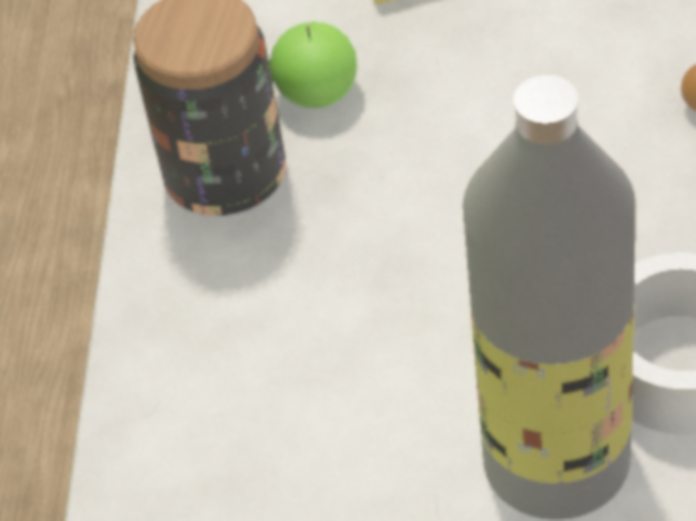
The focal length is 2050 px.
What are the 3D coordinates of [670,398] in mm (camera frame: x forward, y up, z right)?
(1182, -80, 187)

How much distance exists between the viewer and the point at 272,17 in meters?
1.459

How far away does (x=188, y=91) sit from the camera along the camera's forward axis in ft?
4.115

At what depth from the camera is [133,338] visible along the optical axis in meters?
1.293

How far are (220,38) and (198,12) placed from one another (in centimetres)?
2.9

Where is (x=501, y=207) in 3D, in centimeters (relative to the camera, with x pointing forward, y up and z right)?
(99.8, 2.6, 7.5)

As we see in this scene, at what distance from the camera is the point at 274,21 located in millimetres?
1456

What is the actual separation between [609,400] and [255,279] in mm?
296

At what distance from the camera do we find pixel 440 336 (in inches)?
50.04

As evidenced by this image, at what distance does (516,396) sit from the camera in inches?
43.06

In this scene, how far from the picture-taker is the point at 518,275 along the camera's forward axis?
1008 mm

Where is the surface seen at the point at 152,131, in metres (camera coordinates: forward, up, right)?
(1.308, 0.082, -0.124)

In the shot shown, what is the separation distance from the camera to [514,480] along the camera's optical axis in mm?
1163

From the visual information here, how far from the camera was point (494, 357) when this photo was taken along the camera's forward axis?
42.52 inches
